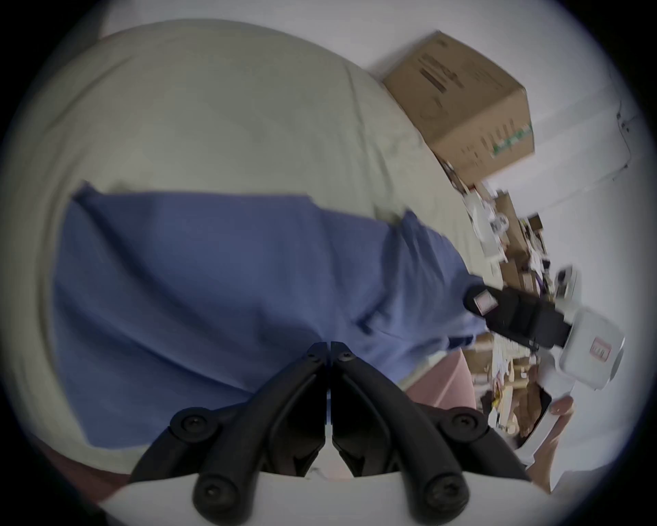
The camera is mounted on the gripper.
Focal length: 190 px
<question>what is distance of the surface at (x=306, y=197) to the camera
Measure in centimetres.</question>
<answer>15.6 cm.</answer>
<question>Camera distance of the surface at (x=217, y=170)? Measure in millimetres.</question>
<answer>120 mm.</answer>
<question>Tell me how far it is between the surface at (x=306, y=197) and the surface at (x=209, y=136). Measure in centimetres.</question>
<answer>10.4 cm.</answer>
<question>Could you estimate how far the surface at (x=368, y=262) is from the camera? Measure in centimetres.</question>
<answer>16.9 cm.</answer>
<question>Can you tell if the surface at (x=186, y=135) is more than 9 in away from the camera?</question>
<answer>No.</answer>
